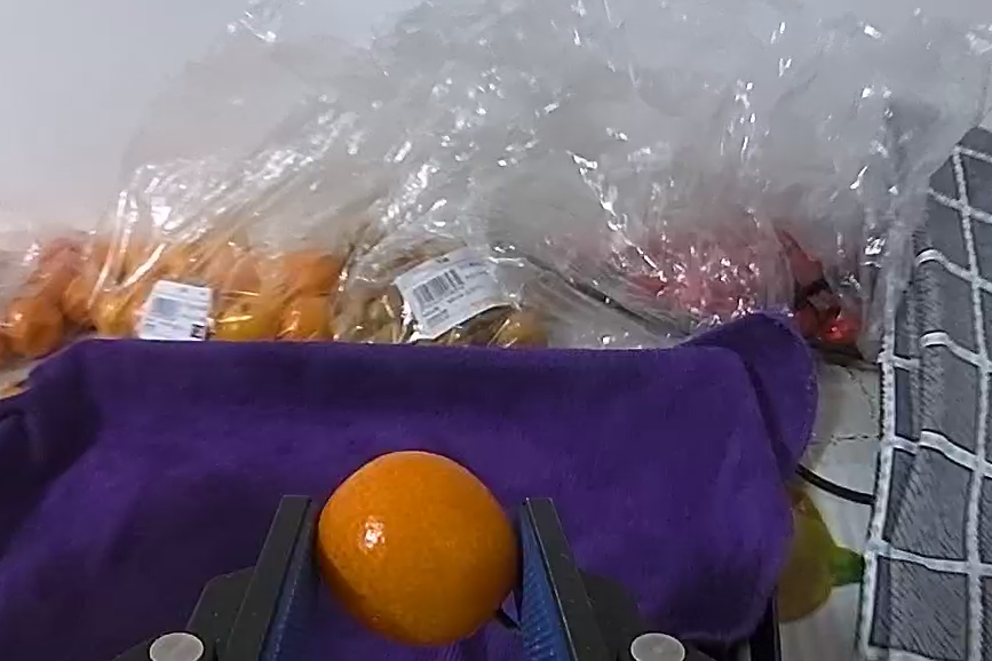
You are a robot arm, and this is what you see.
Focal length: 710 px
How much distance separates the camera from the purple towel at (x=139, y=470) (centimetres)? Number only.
31.1
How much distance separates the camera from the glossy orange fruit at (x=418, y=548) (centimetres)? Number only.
10.7
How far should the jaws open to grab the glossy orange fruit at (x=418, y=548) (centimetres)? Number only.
3.3
